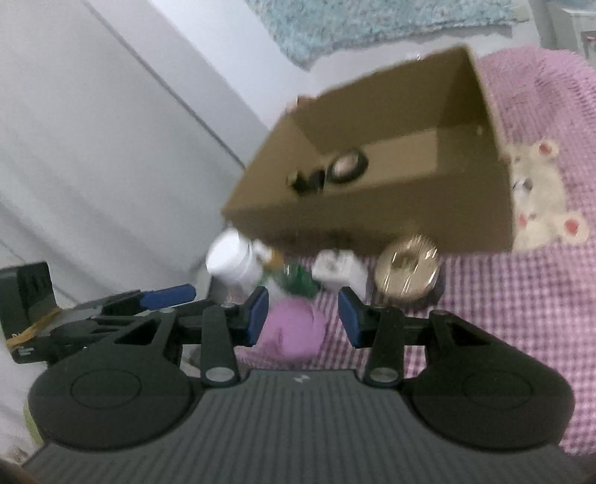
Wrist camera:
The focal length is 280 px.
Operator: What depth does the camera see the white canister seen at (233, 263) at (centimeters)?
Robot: 29.4 centimeters
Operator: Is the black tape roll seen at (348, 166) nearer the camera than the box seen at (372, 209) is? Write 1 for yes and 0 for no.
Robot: 0
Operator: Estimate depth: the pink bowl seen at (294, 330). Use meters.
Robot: 0.288 meters
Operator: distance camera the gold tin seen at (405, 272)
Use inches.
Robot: 8.6 inches
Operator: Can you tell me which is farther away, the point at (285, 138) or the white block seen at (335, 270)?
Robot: The point at (285, 138)
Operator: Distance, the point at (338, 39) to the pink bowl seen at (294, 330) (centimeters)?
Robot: 135.1 centimeters
